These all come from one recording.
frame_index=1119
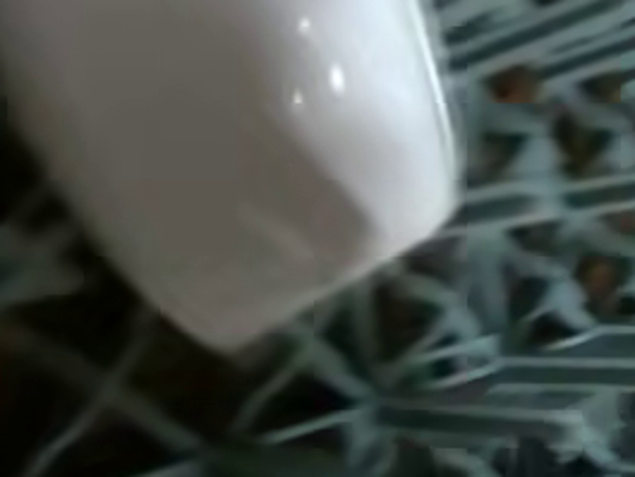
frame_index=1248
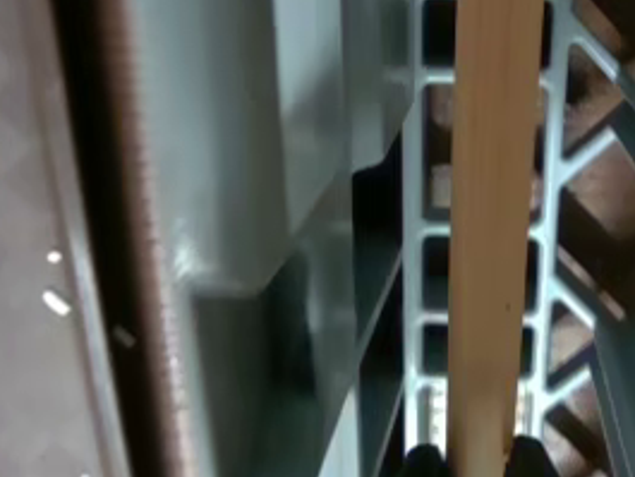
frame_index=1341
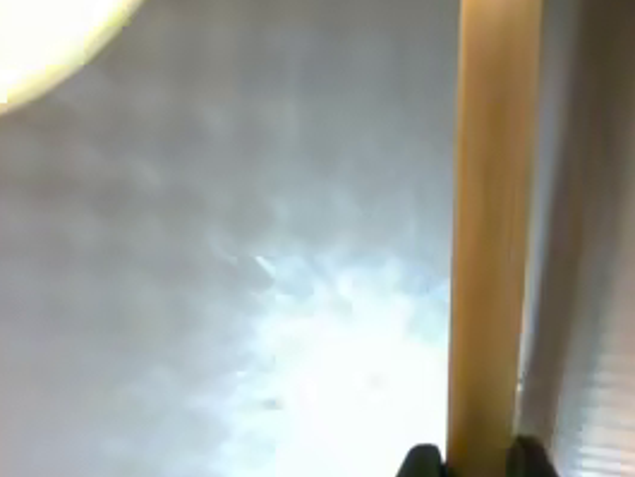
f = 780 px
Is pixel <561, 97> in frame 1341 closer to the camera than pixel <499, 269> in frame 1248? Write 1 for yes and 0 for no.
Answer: 0
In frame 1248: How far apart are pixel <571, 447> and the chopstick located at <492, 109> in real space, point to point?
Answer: About 13.6 centimetres.
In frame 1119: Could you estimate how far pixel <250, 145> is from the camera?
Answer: About 12.6 centimetres.
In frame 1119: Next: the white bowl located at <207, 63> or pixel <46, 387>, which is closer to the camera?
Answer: The white bowl located at <207, 63>.
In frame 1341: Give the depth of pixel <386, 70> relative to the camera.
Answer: About 18.3 centimetres.
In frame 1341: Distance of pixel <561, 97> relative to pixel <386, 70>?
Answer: About 4.2 centimetres.
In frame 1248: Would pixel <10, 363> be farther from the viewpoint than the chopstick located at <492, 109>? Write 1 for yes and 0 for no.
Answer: 1
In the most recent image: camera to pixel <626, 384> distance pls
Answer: About 18.5 centimetres.
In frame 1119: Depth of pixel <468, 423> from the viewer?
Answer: About 25.0 centimetres.
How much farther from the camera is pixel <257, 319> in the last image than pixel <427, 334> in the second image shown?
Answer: 4.0 centimetres.
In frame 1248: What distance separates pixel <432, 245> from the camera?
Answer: About 16.1 centimetres.
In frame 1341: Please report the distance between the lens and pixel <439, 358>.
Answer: About 19.7 centimetres.
